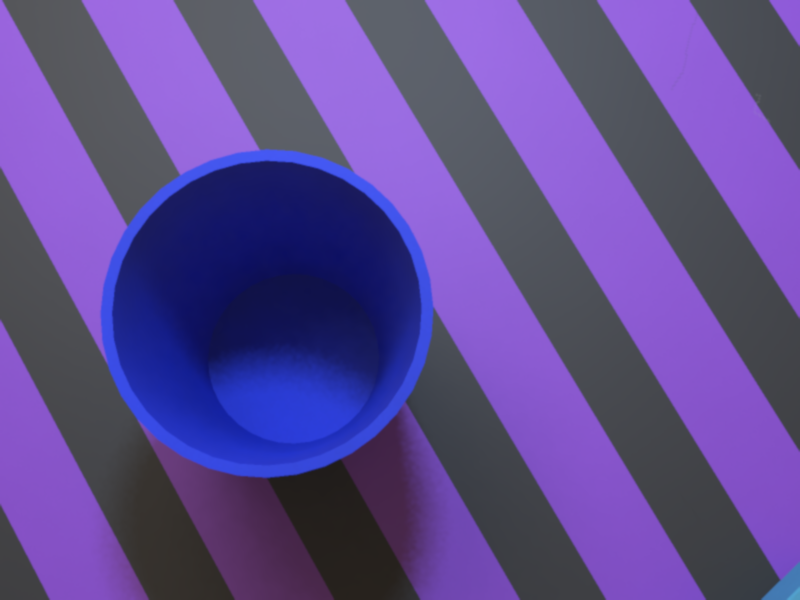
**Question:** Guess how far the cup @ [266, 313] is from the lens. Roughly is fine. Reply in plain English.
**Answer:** 46 centimeters, roughly.

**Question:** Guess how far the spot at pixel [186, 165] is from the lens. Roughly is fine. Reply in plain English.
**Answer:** 47 centimeters, roughly.

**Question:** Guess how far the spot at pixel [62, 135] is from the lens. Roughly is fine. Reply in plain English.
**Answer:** 47 centimeters, roughly.

